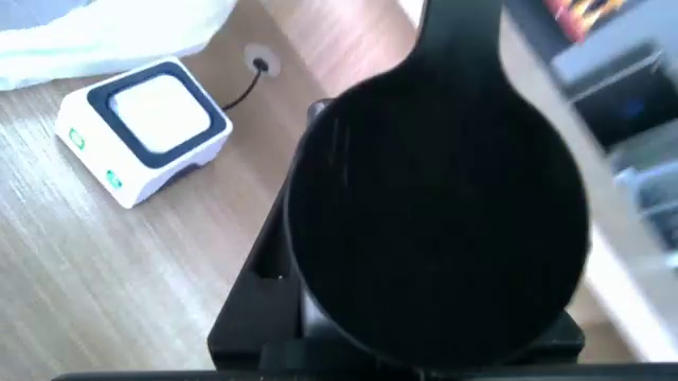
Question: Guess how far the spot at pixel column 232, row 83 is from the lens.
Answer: 451 mm

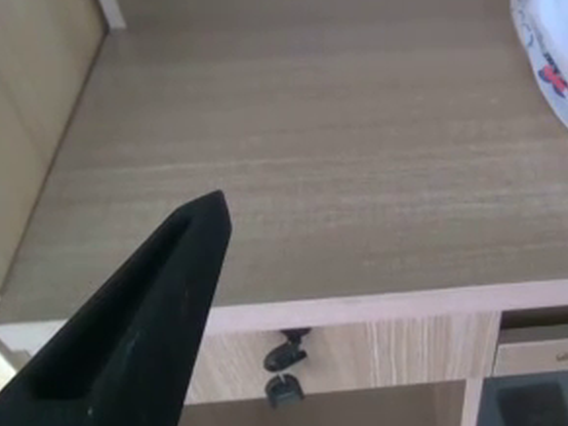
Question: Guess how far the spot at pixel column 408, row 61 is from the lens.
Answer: 560 mm

